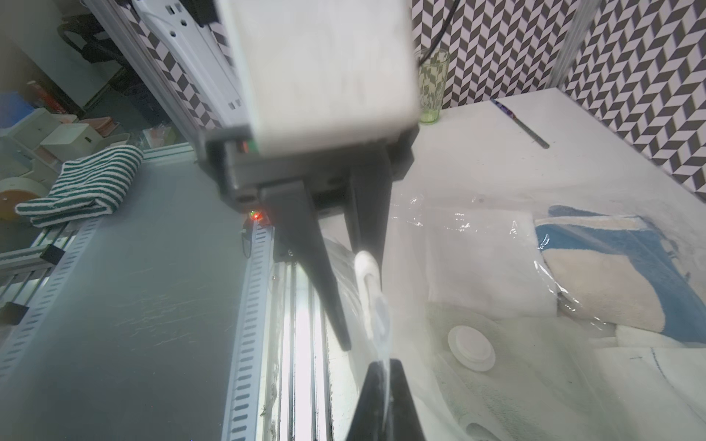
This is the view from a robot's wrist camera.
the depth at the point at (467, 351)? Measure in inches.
Roughly 12.2 in.
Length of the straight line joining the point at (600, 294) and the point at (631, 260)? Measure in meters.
Roughly 0.081 m.
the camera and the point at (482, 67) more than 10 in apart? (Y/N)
Y.
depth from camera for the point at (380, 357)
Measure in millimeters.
Roughly 97 mm.
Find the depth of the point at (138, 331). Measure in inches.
Roughly 15.5 in.
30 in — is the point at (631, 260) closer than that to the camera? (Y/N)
Y.
